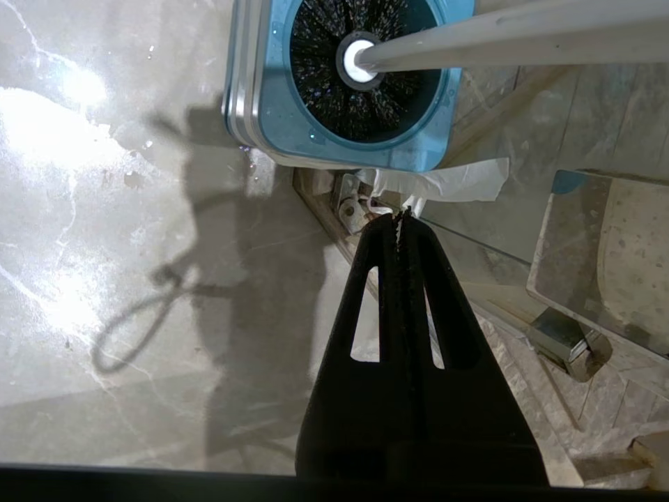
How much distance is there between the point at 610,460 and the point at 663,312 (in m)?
0.676

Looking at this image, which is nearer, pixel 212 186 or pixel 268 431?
pixel 212 186

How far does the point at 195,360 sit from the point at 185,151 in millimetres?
186

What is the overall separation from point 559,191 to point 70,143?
0.324 metres

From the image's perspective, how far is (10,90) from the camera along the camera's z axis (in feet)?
1.016

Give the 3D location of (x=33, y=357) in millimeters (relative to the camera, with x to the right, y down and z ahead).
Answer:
(-238, 84, 363)

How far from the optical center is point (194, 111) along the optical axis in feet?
1.169

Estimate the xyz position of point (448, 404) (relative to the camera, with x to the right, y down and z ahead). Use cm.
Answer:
(1.9, 2.6, 7.6)

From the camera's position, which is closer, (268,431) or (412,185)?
(412,185)

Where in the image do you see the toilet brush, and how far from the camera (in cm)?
(356, 62), 21.5 cm

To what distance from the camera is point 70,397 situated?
383 mm

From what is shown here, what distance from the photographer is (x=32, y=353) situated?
0.362 meters

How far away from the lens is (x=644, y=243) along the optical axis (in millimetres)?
154

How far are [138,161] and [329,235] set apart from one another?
172 millimetres

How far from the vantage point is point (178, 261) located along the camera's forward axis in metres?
0.386

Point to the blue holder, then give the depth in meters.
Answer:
[266, 104], 0.202 meters

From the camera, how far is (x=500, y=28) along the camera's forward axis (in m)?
0.114

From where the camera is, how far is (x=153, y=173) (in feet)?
1.176
